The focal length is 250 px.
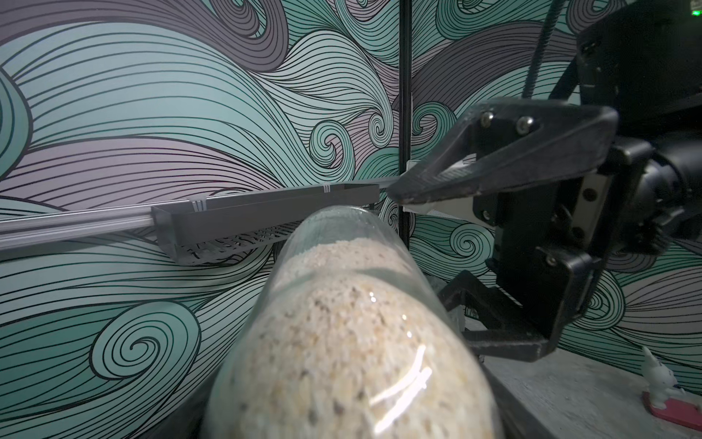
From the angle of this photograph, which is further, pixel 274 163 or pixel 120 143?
pixel 274 163

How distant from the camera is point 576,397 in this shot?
1.547 feet

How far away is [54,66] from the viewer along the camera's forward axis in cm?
29.7

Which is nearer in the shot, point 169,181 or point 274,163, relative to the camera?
point 169,181

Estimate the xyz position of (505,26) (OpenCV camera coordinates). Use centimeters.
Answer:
(39.6, -46.0, 61.2)

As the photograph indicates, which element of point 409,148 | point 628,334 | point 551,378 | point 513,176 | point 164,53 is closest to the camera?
point 513,176

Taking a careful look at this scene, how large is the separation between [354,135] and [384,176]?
0.587 ft

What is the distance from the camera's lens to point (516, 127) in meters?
0.112

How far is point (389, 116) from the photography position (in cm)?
78.3

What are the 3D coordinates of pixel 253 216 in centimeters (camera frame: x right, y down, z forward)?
(-12.6, -1.0, 33.6)

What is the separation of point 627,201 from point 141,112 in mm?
509

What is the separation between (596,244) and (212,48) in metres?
0.536

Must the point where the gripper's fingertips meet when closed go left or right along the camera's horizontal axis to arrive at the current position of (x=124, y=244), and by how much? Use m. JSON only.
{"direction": "left", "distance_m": 0.325}

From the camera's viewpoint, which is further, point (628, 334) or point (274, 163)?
point (628, 334)

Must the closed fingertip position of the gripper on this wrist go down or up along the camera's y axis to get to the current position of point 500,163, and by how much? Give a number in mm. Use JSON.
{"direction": "up", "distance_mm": 72}

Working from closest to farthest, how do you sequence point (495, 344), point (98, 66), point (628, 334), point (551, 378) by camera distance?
1. point (495, 344)
2. point (98, 66)
3. point (551, 378)
4. point (628, 334)

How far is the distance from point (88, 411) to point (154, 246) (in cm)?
23.2

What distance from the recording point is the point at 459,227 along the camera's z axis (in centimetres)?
78.3

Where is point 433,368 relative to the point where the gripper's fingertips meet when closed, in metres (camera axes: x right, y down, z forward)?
(0.020, -0.019, -0.038)

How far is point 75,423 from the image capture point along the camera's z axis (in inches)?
13.58

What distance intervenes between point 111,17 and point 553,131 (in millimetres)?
506

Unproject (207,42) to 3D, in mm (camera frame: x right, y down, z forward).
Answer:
(-230, -282, 407)

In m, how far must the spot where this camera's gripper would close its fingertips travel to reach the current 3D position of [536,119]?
0.123

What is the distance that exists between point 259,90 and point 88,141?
27.0cm

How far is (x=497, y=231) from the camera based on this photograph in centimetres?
17.1

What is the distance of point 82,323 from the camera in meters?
0.340

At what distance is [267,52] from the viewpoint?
0.480 meters
